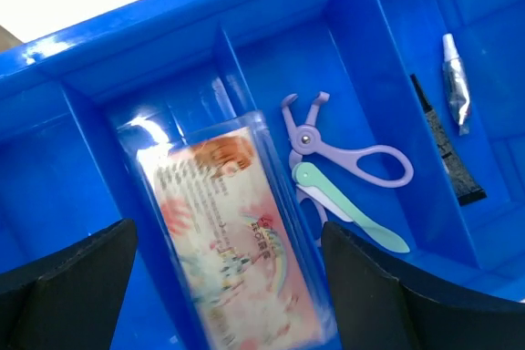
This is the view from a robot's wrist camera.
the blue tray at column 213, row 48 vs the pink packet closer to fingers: The pink packet
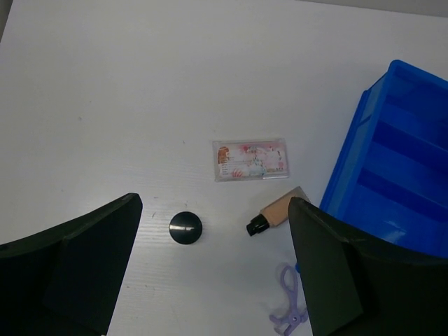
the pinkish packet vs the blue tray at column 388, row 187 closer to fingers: The pinkish packet
